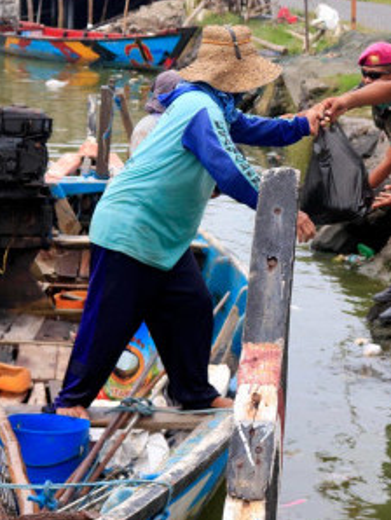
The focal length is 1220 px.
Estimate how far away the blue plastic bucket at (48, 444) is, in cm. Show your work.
Opposite edges: (9, 422), (90, 423)
Actual size ≈ 32.4 cm
Size in pixels = sqrt((90 - 9)^2 + (423 - 422)^2) = 81 px
Distance from the camera = focal length * actual size / size in pixels = 1220 * 32.4 / 81 = 488.0 cm
